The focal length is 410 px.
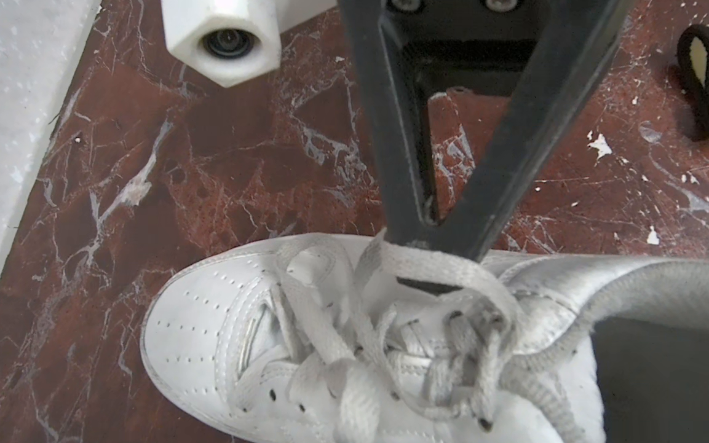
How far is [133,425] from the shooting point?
237 mm

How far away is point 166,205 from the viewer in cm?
28.4

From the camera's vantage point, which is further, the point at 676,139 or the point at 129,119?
the point at 129,119

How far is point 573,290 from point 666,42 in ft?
0.631

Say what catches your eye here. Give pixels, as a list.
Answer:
- laces [403, 368]

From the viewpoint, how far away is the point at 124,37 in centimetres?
35.3

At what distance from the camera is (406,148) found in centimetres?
10.2

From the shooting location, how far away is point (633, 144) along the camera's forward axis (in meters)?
0.214

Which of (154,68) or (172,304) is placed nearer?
(172,304)

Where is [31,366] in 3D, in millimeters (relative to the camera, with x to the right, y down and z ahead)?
(-215, 90, 271)

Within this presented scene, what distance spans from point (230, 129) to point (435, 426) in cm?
23.8

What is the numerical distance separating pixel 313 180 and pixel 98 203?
167 mm

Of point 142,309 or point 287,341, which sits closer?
point 287,341

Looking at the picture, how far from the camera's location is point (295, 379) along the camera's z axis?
0.137 metres

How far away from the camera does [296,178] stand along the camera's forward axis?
0.262 meters

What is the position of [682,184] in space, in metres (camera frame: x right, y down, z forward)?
(0.158, -0.016, 0.201)

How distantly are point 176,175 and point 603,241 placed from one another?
263mm

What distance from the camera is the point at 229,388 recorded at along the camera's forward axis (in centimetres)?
15.7
